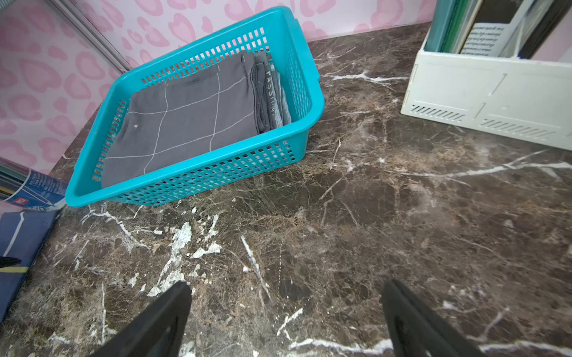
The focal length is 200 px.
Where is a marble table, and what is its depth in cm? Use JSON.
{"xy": [371, 216], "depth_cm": 25.2}
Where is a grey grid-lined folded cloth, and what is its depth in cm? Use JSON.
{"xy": [185, 117], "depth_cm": 32.0}
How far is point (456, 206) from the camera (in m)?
0.23
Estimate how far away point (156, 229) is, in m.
0.34
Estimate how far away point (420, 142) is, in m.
0.28
